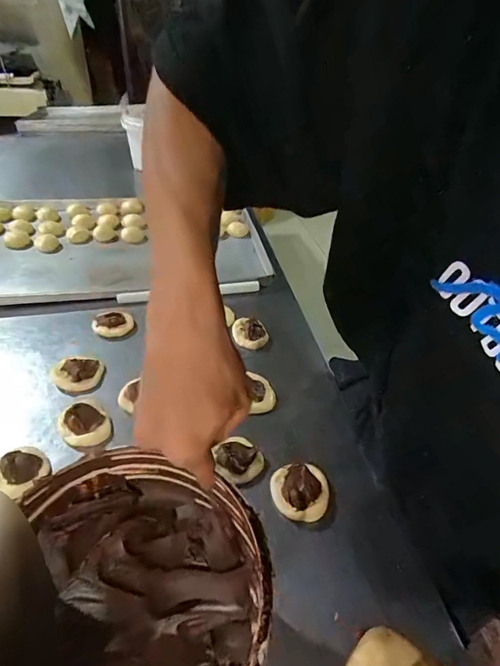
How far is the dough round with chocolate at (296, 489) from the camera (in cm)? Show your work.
Endpoints: (270, 493), (330, 493)
Real span ≈ 7.6 cm
Apparent span = 330 - 270 = 60 px
Focal length ≈ 380 px
Distance = focal length * real span / apparent span = 380 * 7.6 / 60 = 48.1 cm
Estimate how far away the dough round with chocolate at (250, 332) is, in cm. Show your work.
Endpoints: (232, 333), (269, 334)
Real span ≈ 6.8 cm
Apparent span = sqrt((269 - 232)^2 + (334 - 333)^2) = 37 px
Distance = focal length * real span / apparent span = 380 * 6.8 / 37 = 69.8 cm
